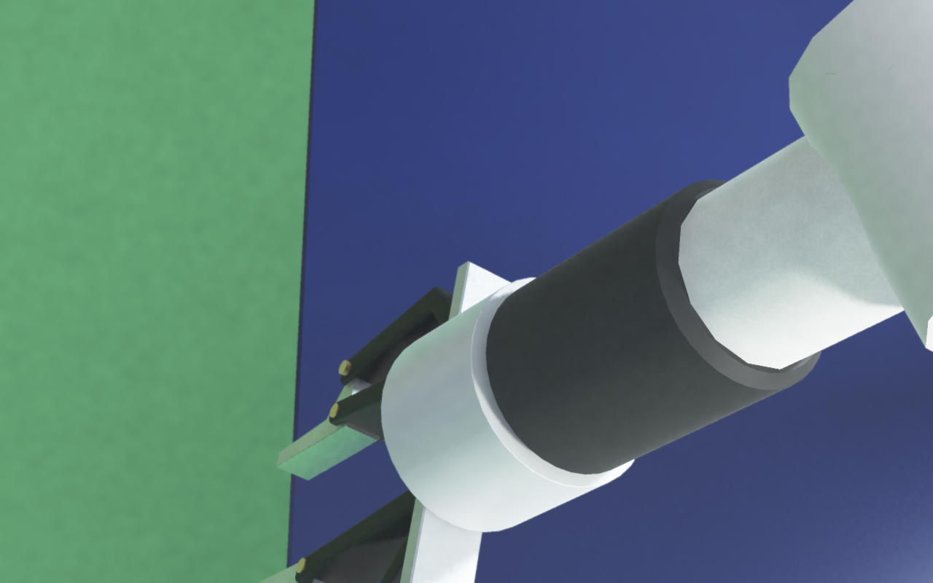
In this picture, how far from the camera is pixel (158, 140), in metres?
1.648 m.
Which is closest to the camera between pixel (754, 359) and pixel (293, 462)?
Pixel (754, 359).
What distance separates pixel (822, 436) from pixel (660, 452), in metres?
0.068 m.
How far off is pixel (822, 436) from whoever took this picture, in metres?
0.839 m.
Tell me if pixel (660, 452) is beyond 1.5 m from the camera. Yes or no?
No.
